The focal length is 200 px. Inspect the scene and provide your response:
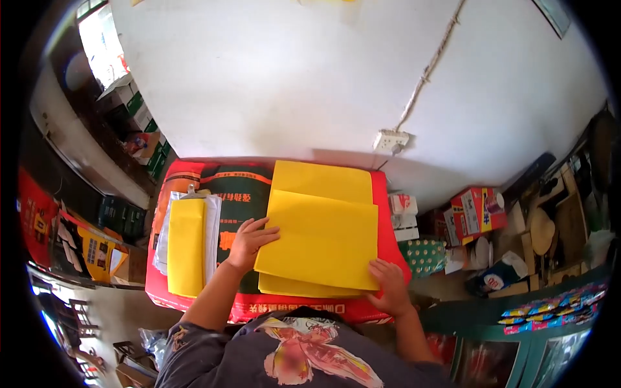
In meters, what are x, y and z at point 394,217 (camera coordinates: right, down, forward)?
(0.363, 0.146, 0.941)

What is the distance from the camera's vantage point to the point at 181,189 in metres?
0.610

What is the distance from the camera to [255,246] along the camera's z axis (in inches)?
17.48

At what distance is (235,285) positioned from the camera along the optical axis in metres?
0.397

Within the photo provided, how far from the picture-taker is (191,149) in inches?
24.07

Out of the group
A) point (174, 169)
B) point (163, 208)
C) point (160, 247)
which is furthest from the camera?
point (174, 169)

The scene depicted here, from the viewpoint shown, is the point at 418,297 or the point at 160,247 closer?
the point at 160,247

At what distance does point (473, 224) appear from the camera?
103.5cm

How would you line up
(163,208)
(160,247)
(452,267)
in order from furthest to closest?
(452,267) → (163,208) → (160,247)

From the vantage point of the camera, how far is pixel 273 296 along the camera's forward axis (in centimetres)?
52.6

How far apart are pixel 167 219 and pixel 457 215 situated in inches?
65.62

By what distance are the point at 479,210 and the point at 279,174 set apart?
127.4 cm

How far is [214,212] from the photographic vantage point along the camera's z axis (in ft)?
1.928

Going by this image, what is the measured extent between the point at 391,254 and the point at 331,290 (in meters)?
0.236

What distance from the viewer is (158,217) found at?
554mm

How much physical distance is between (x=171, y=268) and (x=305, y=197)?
49.7 cm

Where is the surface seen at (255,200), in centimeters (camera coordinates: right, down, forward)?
(-22.1, 4.0, 64.4)

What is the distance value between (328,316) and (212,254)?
1.315ft

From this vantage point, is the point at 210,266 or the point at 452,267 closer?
the point at 210,266

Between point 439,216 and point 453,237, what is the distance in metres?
0.218

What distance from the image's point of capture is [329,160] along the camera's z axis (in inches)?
29.90

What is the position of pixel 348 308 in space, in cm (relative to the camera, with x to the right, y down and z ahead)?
(8.5, 38.2, 55.0)
